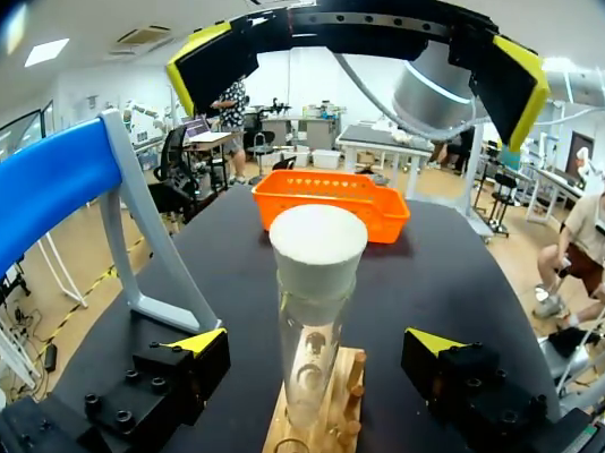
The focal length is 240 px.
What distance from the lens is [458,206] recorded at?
6.797 ft

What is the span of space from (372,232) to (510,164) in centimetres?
241.9

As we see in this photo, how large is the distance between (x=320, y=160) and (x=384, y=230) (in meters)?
3.271

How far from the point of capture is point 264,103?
15.803ft

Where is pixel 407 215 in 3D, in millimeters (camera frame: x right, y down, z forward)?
(188, -21, 405)

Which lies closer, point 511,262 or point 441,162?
point 511,262

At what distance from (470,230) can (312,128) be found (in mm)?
3401

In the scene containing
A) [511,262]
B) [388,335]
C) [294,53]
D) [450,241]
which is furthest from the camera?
[294,53]

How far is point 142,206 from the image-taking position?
0.185 m

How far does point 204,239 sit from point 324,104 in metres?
3.720

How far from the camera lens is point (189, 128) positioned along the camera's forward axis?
185.9 cm

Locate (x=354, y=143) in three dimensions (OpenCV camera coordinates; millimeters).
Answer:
(354, -589, 1592)

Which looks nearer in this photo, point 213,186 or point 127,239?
point 127,239

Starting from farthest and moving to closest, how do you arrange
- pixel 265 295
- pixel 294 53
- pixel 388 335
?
pixel 294 53 → pixel 265 295 → pixel 388 335

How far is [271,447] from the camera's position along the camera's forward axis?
97 mm

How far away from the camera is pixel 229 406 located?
0.185m

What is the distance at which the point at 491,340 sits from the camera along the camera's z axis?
0.754 feet

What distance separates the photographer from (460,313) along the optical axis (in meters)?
0.283

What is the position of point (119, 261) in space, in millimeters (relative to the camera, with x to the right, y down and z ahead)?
(-237, 39, 242)

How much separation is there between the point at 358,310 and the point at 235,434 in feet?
0.719

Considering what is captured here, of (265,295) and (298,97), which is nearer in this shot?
(265,295)

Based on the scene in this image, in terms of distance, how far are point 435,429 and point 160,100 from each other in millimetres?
6239

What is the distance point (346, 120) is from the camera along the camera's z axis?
177.97 inches
